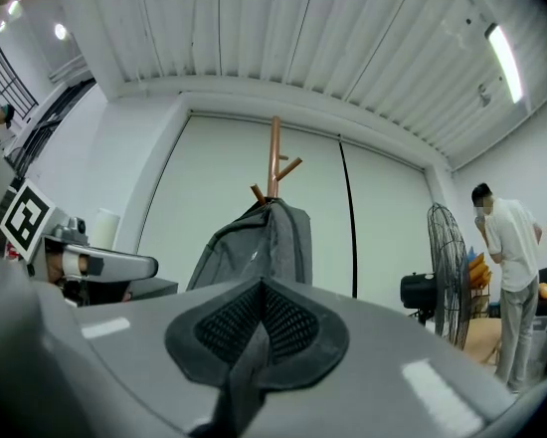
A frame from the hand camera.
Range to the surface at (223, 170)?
4 feet.
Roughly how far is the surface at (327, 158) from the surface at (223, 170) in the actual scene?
3 feet.
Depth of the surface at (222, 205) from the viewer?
4 feet.
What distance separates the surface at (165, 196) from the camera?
3 feet.
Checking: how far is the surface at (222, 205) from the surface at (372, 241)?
4 feet.
